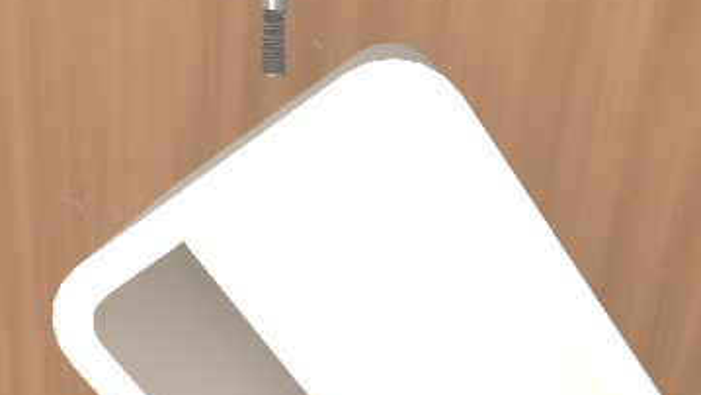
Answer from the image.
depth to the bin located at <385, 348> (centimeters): 17.4
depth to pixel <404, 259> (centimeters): 16.8
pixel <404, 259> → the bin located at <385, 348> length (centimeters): 2.4
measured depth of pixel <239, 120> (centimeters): 16.4
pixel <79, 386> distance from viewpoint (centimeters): 18.4
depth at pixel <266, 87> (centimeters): 16.2
